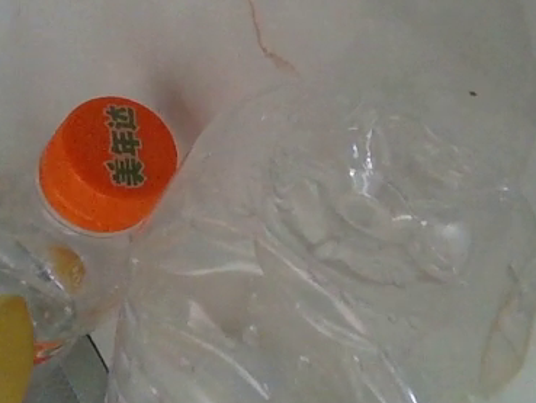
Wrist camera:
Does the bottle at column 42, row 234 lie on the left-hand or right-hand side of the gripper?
Left.
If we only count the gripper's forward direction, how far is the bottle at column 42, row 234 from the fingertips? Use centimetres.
4.1 cm.
